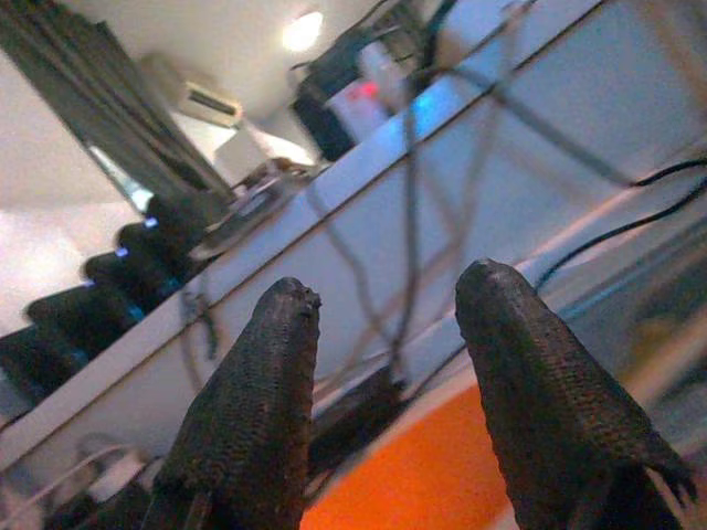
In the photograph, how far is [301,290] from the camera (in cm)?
9.8

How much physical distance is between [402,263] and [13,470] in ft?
1.844

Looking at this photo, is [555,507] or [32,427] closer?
[555,507]

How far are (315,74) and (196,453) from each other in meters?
0.488

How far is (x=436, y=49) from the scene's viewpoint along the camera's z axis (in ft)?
1.373

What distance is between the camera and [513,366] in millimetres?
74

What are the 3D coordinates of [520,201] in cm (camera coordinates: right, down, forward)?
(16.3, -6.7, 44.6)

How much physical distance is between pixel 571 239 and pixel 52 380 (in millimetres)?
656

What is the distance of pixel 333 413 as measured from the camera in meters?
0.475

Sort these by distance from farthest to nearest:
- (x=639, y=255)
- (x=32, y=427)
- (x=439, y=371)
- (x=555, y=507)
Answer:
(x=32, y=427), (x=439, y=371), (x=639, y=255), (x=555, y=507)

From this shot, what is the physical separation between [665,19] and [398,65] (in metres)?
0.235

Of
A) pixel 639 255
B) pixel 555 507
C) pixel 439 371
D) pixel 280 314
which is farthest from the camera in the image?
pixel 439 371

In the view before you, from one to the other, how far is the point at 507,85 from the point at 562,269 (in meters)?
0.189

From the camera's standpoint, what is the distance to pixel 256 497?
0.060 meters

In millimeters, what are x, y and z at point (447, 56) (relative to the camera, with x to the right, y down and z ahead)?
(83, -195, 408)

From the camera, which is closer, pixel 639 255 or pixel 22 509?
pixel 639 255

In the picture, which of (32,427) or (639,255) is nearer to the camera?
(639,255)

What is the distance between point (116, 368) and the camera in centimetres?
51.5

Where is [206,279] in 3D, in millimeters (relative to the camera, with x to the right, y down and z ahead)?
(-160, 12, 471)

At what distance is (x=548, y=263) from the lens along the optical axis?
0.453 m

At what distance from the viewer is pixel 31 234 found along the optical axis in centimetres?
83.1

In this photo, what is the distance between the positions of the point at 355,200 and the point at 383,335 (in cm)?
14.5

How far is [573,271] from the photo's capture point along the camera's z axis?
44.6cm
